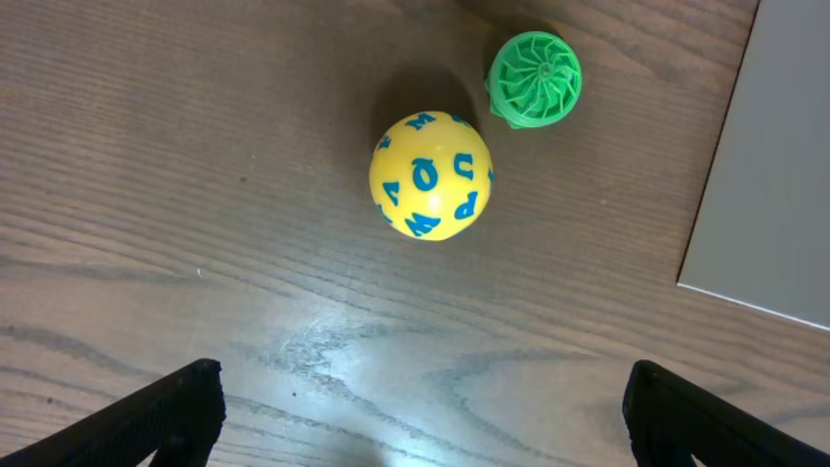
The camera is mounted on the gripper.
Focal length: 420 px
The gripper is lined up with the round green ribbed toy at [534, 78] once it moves 6 cm to the right and 5 cm up.
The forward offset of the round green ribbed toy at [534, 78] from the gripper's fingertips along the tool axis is 17 cm.
